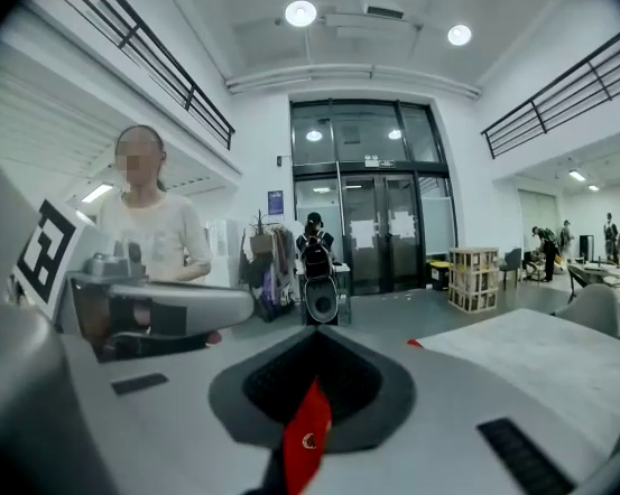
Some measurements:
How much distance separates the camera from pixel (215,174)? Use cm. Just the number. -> 236.1
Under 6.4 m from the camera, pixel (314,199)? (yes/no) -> yes
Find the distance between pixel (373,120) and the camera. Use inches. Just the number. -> 118.0
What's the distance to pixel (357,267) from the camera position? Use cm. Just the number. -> 312.3
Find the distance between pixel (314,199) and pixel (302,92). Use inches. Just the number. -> 94.4
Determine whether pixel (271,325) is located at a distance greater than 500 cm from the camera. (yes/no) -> no
